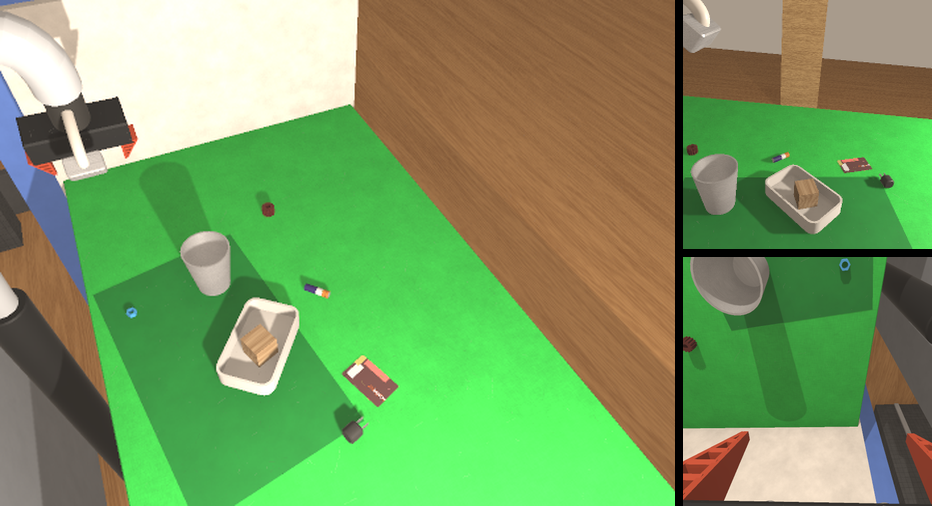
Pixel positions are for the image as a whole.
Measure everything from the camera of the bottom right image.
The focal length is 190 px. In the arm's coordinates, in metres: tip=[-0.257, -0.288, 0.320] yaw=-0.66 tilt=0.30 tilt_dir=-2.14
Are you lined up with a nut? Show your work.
Nut: at (848, 266)
Where the gripper would land: (823, 296)
Gap right in the image ≈ 0.041 m
Gap up in the image ≈ 0.052 m
Image right, in the arm's axes = (cos(yaw), sin(yaw)) = (cos(-0.66), sin(-0.66)) = (0.790, -0.613)
Image up, in the arm's axes = (-sin(yaw), cos(yaw)) = (0.613, 0.790)
Move = gap right · image right + gap up · image up = 0.041 · (0.790, -0.613) + 0.052 · (0.613, 0.790) = (0.064, 0.016) m
Goal = tip + move = (-0.257, -0.288) + (0.064, 0.016) = (-0.193, -0.272) m
Length of the move = √(0.064² + 0.016²) = 0.066 m
Lined up (within 0.02 m)? 0.066 ≥ 0.02, so no
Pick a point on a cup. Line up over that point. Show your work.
Cup: at (730, 282)
Where the gripper would land: (823, 296)
Gap right in the image ≈ -0.152 m
Gap up in the image ≈ 0.033 m
Image right, in the arm's axes = (cos(yaw), sin(yaw)) = (cos(-0.66), sin(-0.66)) = (0.790, -0.613)
Image up, in the arm's axes = (-sin(yaw), cos(yaw)) = (0.613, 0.790)
Move = gap right · image right + gap up · image up = -0.152 · (0.790, -0.613) + 0.033 · (0.613, 0.790) = (-0.100, 0.119) m
Goal = tip + move = (-0.257, -0.288) + (-0.100, 0.119) = (-0.357, -0.169) m
Length of the move = √((-0.100)² + 0.119²) = 0.155 m
Already lined up (within 0.02 m)? 0.155 ≥ 0.02, so no
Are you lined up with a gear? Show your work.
Gear: at (687, 344)
Where the gripper would land: (823, 296)
Gap right in the image ≈ -0.284 m
Gap up in the image ≈ -0.085 m
Image right, in the arm's axes = (cos(yaw), sin(yaw)) = (cos(-0.66), sin(-0.66)) = (0.790, -0.613)
Image up, in the arm's axes = (-sin(yaw), cos(yaw)) = (0.613, 0.790)
Move = gap right · image right + gap up · image up = -0.284 · (0.790, -0.613) + (-0.085) · (0.613, 0.790) = (-0.276, 0.107) m
Goal = tip + move = (-0.257, -0.288) + (-0.276, 0.107) = (-0.533, -0.181) m
Length of the move = √((-0.276)² + 0.107²) = 0.296 m
Lined up (within 0.02 m)? 0.296 ≥ 0.02, so no
